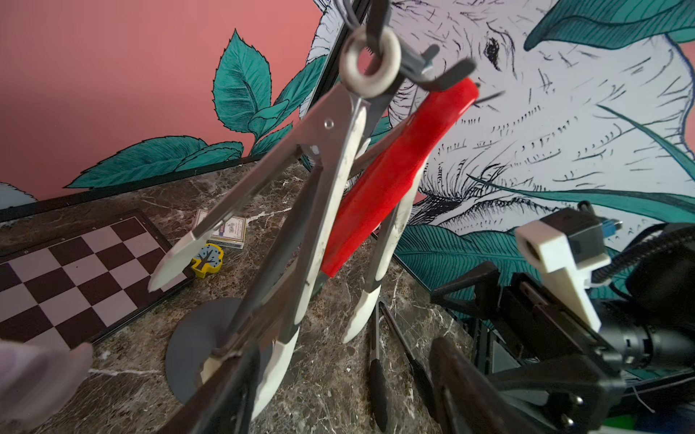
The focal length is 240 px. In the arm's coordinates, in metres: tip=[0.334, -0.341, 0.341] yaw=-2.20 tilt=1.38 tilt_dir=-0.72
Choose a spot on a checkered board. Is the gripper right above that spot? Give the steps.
Checkered board: pixel (75, 270)
Going straight down, the gripper lands: below the picture
Offset right in the picture ≈ -0.233 m
Offset up in the picture ≈ 0.150 m
Picture right, in the arm's axes = (cos(yaw), sin(yaw)) = (cos(-2.20), sin(-2.20)) = (-0.589, -0.808)
Picture up, in the arm's axes = (-sin(yaw), cos(yaw)) = (0.808, -0.589)
Move = offset right * picture right + offset up * picture up = -0.233 * (-0.589, -0.808) + 0.150 * (0.808, -0.589) = (0.258, 0.100) m
Target = tip + move = (0.334, -0.341) + (0.258, 0.100) = (0.592, -0.241) m
Distance to move = sqrt(0.258^2 + 0.100^2) = 0.277 m
Lined up (within 0.02 m)? 0.277 >= 0.02, so no
